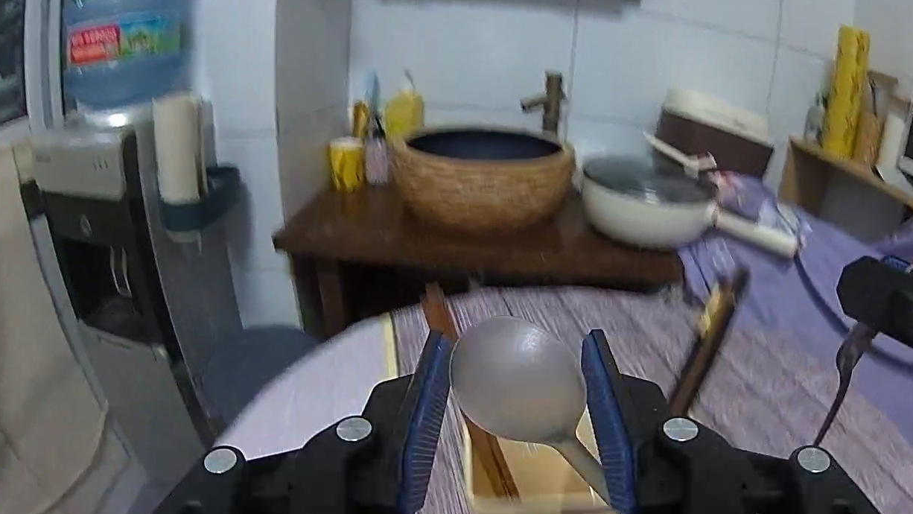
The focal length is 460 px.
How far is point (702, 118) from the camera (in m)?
0.961
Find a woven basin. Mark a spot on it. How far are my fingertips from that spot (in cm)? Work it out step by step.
Where the fingertips would meet: pixel (514, 345), depth ≈ 13.1 cm
Woven basin: pixel (484, 175), depth ≈ 80.6 cm
Ahead = object depth - fingertip depth = 80.6 - 13.1 = 67.5 cm
Right of the fingertips ≈ -5.3 cm
Down from the fingertips ≈ -12.3 cm
Total distance = sqrt(ahead^2 + right^2 + down^2) = sqrt(67.5^2 + (-5.3)^2 + (-12.3)^2) = 68.8 cm
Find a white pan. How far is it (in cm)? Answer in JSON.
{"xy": [645, 205], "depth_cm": 81.0}
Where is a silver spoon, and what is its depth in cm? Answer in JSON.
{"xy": [514, 383], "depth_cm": 12.2}
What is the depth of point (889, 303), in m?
0.096
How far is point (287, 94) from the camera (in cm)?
82.6
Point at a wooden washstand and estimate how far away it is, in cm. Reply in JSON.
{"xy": [478, 242], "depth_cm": 86.0}
